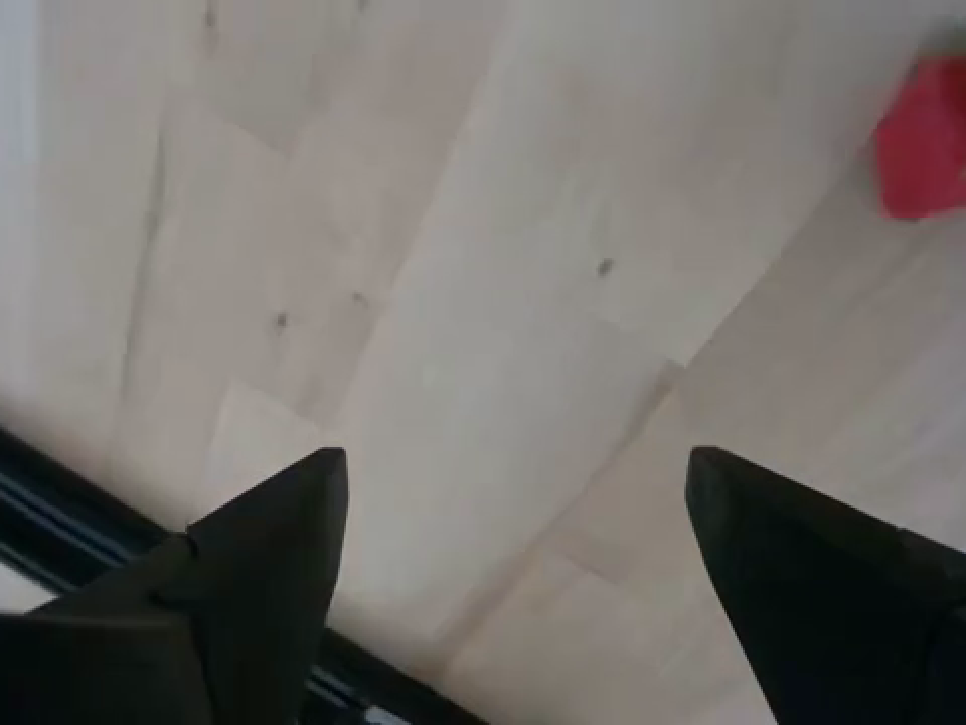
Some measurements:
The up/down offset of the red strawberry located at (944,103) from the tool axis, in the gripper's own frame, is 0.061 m up.
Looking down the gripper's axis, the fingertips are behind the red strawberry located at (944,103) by 0.044 m.
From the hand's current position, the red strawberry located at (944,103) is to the right.
